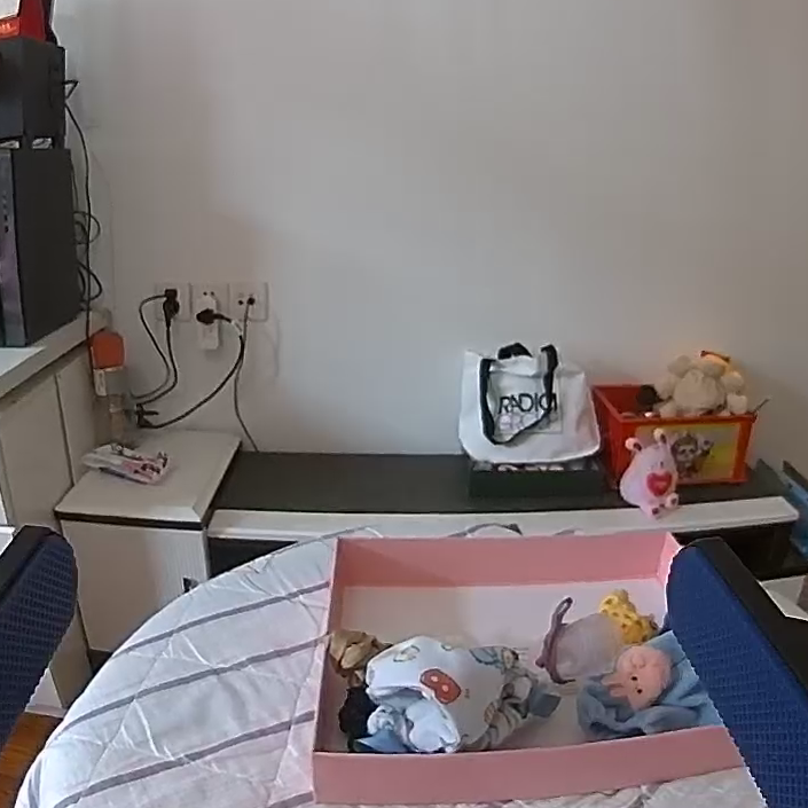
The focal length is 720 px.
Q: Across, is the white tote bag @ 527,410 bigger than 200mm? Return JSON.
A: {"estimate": true}
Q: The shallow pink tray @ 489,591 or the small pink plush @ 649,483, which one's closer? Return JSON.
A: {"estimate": "shallow pink tray"}
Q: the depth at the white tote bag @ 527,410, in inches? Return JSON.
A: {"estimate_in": 57.4}
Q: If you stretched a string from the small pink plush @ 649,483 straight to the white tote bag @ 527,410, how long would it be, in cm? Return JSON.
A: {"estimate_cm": 29.5}
